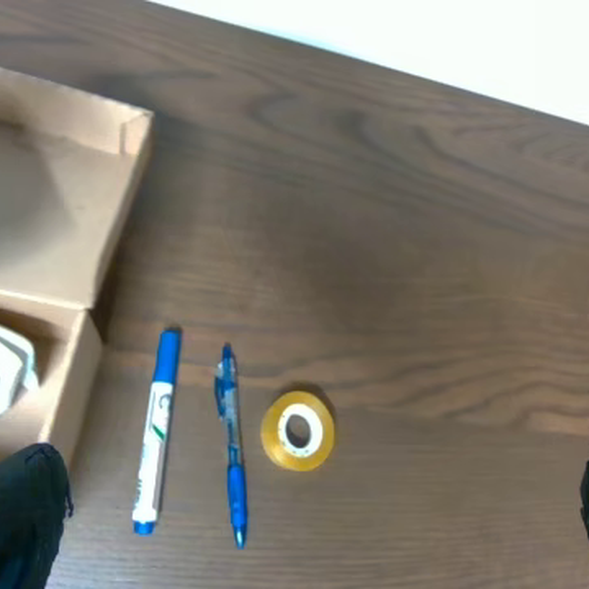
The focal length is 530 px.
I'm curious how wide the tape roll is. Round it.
5 centimetres wide.
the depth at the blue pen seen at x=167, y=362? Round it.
39 centimetres from the camera.
